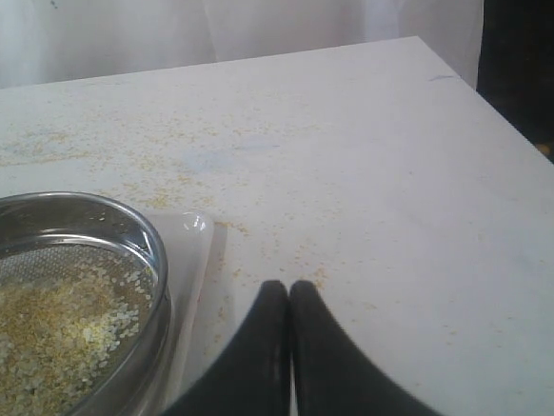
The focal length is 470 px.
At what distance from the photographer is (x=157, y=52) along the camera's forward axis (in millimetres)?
739

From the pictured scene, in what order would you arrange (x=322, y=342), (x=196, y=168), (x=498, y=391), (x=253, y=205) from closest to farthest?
(x=322, y=342) < (x=498, y=391) < (x=253, y=205) < (x=196, y=168)

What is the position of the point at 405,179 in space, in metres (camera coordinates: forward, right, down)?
(0.417, 0.115, -0.026)

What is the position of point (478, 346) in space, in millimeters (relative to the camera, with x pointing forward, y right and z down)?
(283, 119, 82)

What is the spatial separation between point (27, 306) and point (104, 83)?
0.435 m

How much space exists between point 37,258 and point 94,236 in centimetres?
4.7

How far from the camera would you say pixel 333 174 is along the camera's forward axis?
1.426 ft

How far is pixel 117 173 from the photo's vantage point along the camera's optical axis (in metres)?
0.477

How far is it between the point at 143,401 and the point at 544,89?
193.7 centimetres

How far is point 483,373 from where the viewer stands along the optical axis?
0.269m

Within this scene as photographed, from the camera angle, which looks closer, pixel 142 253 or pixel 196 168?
pixel 142 253

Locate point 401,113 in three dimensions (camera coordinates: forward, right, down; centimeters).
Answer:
(51.3, 13.7, -10.4)

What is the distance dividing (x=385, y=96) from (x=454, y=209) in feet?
0.708

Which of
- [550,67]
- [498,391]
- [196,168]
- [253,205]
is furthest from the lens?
[550,67]

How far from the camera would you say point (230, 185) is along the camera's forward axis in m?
0.440

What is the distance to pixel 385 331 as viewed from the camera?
0.973 ft

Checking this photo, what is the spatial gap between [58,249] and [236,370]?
1.107 ft

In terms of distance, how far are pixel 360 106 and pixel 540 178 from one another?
0.687ft

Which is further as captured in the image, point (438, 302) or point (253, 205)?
point (253, 205)

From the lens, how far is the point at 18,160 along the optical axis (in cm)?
52.0

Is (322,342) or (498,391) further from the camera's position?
(498,391)

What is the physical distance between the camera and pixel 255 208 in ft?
1.338

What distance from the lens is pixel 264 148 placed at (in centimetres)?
48.6
